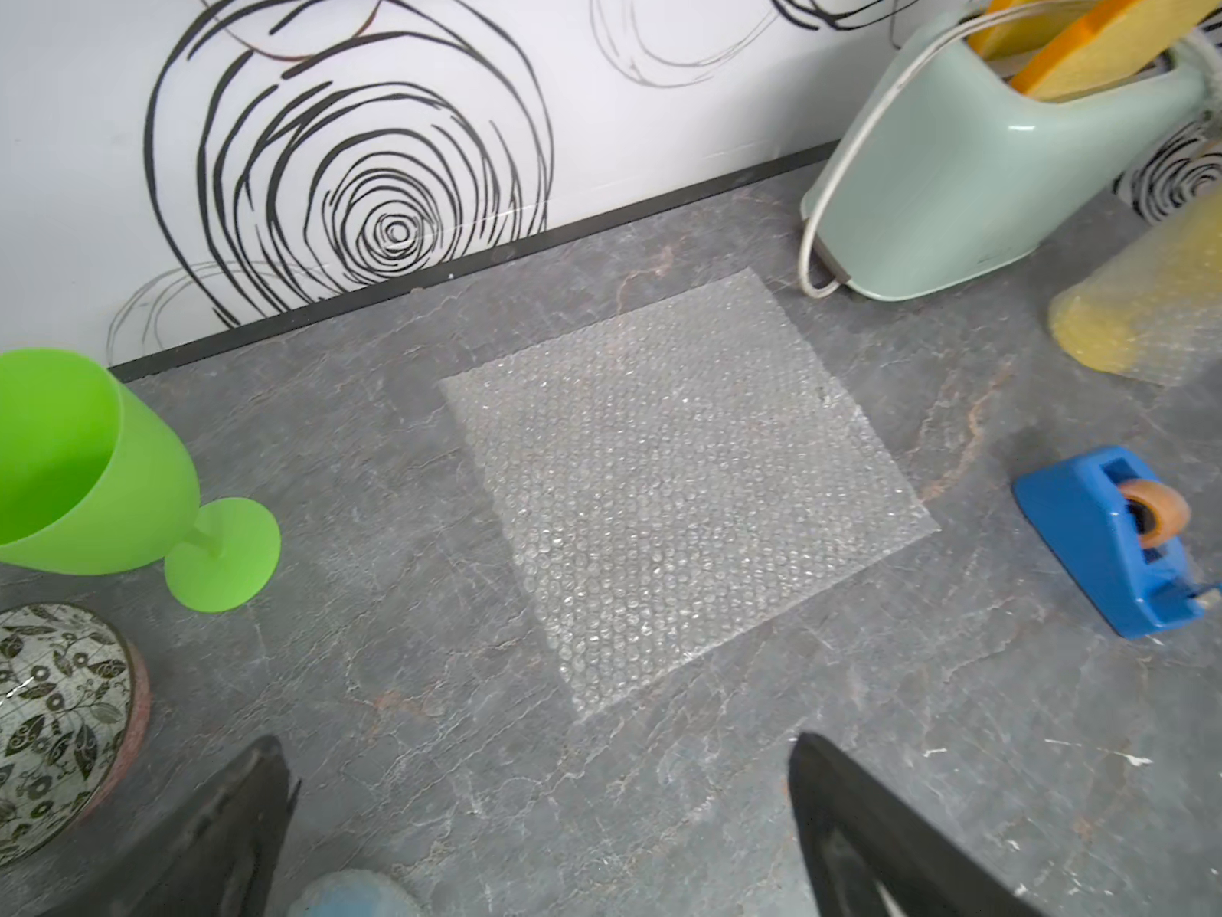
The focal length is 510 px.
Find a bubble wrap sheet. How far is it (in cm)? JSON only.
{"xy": [697, 484], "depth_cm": 38.6}
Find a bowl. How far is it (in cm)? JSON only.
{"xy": [18, 723], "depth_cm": 29.3}
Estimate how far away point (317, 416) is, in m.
0.390
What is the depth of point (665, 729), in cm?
32.0
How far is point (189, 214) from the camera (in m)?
0.362
